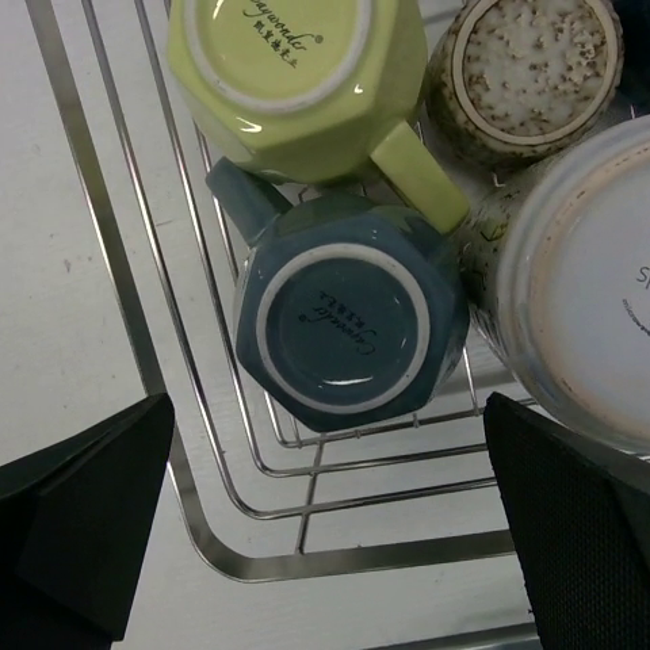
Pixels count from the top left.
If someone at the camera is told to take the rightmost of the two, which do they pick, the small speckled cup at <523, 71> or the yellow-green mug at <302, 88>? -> the small speckled cup
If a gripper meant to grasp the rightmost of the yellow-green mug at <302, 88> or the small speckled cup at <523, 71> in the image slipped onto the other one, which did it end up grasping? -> the yellow-green mug
